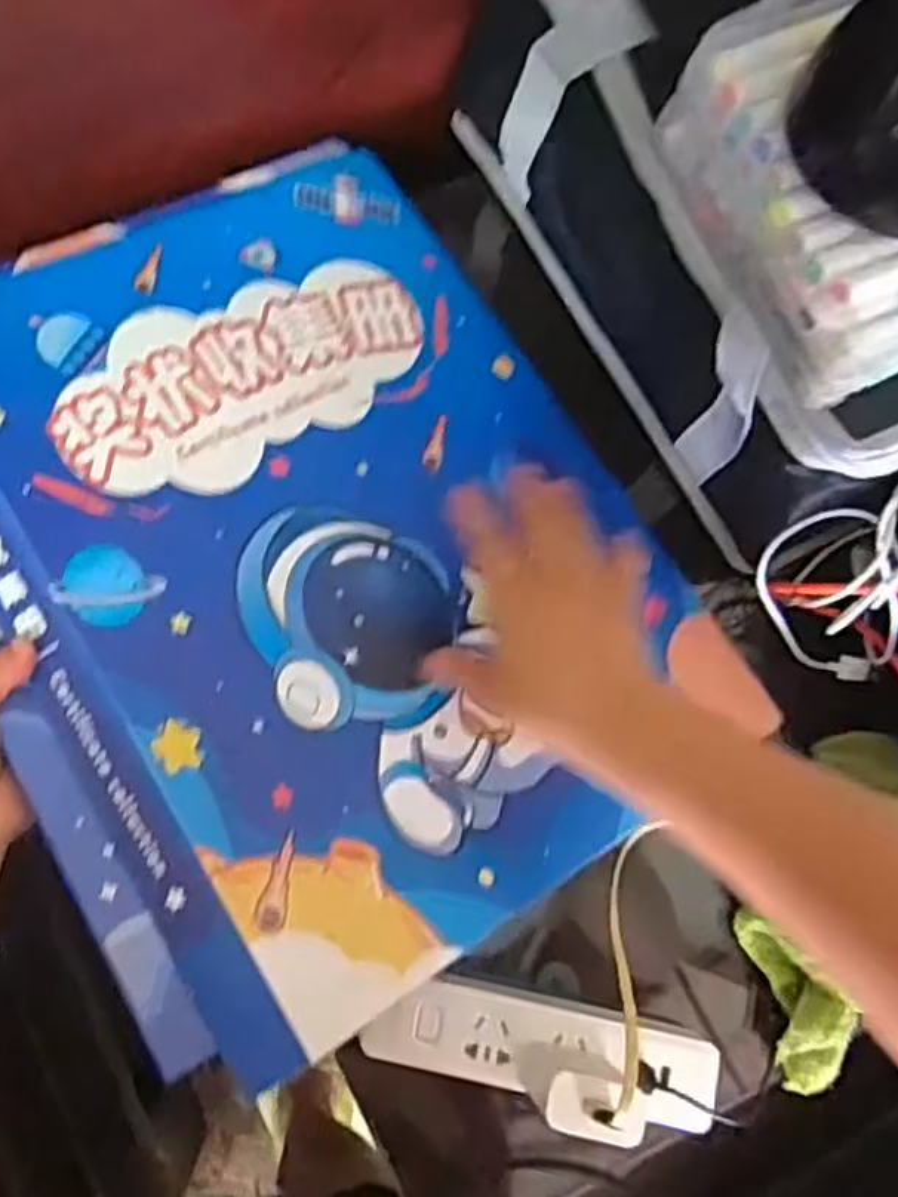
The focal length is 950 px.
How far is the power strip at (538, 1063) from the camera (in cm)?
49.8
